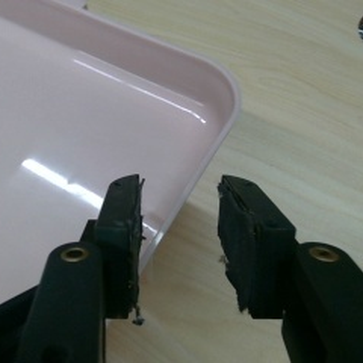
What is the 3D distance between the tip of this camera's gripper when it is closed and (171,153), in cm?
3.9

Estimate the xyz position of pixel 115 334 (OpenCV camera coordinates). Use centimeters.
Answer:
(-4.1, 9.5, 20.0)

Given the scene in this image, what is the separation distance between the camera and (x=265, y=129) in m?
0.245

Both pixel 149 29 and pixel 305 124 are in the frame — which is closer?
pixel 305 124

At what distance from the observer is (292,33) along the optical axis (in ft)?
0.899

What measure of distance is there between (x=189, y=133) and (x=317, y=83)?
0.154m

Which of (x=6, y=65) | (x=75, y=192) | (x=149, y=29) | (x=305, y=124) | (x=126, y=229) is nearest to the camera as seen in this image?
(x=126, y=229)

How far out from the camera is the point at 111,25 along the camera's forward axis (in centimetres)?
15.2

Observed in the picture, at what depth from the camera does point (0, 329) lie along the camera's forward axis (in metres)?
0.058

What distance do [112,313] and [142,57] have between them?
0.389 ft

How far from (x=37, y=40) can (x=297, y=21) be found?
210 mm

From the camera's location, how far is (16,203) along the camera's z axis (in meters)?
0.136

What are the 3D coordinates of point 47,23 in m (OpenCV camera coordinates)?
(-0.070, -0.083, 0.166)

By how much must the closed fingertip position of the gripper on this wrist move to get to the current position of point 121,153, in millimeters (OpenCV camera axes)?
(-26, -19, 35)

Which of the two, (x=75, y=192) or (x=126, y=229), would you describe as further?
(x=75, y=192)

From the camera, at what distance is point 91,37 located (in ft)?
0.525

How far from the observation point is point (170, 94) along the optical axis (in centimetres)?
15.9

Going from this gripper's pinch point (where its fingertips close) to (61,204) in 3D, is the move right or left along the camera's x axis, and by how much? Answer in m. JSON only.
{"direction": "left", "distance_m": 0.047}

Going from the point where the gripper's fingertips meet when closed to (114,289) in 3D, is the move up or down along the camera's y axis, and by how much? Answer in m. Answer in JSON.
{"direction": "down", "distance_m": 0.019}

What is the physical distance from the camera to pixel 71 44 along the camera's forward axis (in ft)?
0.552

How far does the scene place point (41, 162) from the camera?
0.145 metres

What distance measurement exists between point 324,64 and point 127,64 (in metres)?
0.174

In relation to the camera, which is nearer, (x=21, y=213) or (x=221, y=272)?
(x=21, y=213)

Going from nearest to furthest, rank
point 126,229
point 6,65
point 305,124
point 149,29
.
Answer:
point 126,229
point 6,65
point 305,124
point 149,29

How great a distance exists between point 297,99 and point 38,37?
18.3 cm

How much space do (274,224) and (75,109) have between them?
0.388ft

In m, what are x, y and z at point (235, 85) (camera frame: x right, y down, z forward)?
(0.022, -0.041, 0.141)
